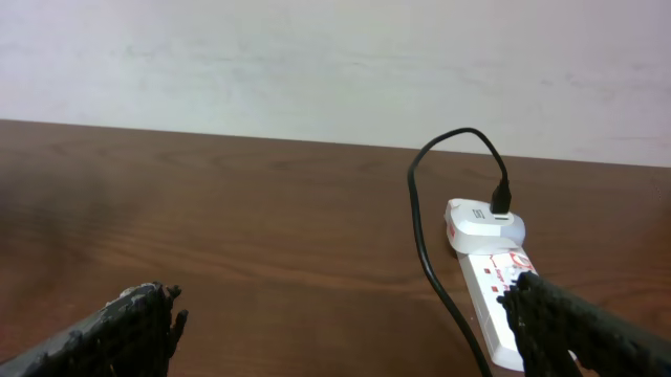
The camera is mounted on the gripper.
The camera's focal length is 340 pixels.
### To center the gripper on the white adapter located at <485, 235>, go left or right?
Right.

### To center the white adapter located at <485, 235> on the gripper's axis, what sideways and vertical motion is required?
Right 14.2 centimetres / down 10.2 centimetres.

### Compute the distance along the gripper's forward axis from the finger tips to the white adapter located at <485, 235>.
20.0 centimetres.

